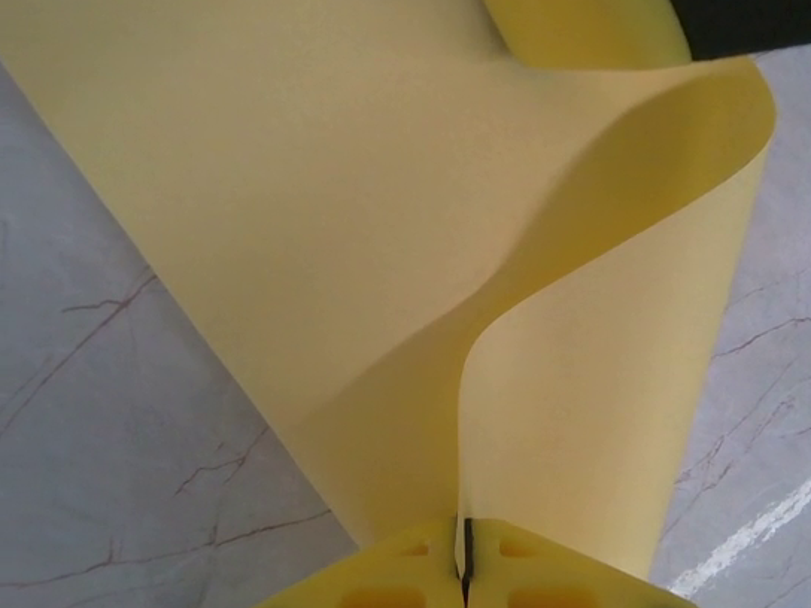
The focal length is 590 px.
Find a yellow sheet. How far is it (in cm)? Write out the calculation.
Pixel: (428, 240)
Edge pixels: (78, 164), (713, 339)
Size in the image = √((713 − 78)² + (339 − 164)²) = 659 px
True size ≈ 10.8 cm
Depth = focal length × true size ÷ size in the image = 590 × 10.8 ÷ 659 = 9.7 cm
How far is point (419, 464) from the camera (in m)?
0.098
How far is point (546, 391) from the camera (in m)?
0.101
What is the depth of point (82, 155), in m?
0.079
